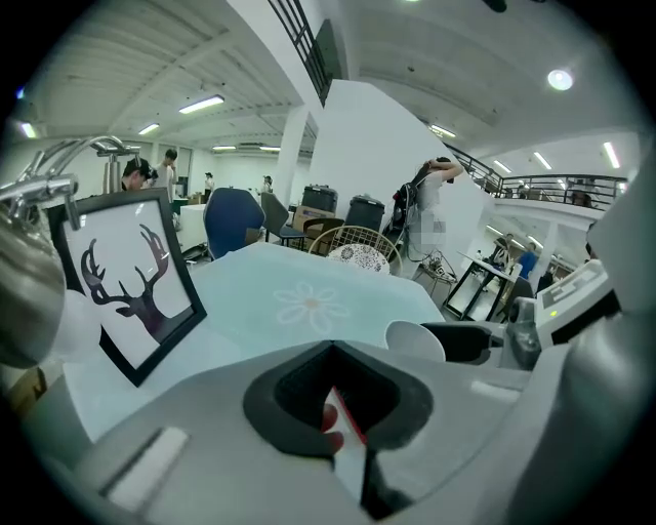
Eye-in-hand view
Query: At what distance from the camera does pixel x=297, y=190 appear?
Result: 4.473 meters
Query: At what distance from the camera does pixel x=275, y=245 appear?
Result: 0.536 meters
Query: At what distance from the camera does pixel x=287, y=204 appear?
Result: 2.387 meters
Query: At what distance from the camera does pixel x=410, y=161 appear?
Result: 2.381 meters
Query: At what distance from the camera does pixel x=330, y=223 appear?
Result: 1.737 meters
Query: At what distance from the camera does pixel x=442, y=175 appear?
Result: 0.982 meters
